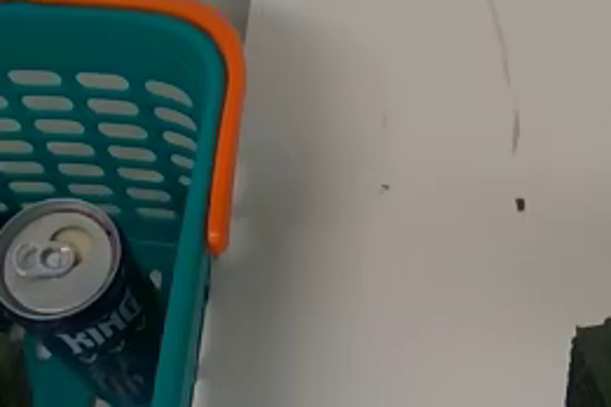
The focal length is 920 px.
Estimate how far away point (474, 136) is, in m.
0.405
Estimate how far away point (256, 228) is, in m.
0.391
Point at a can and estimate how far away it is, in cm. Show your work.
Position in the image: (66, 277)
Opposite edges: (48, 348), (130, 258)
Apparent size = √((130 - 48)² + (348 - 258)²) = 122 px
Physical size ≈ 5.3 cm
Depth = focal length · physical size / apparent size = 920 · 5.3 / 122 = 40.0 cm
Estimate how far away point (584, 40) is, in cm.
42.3
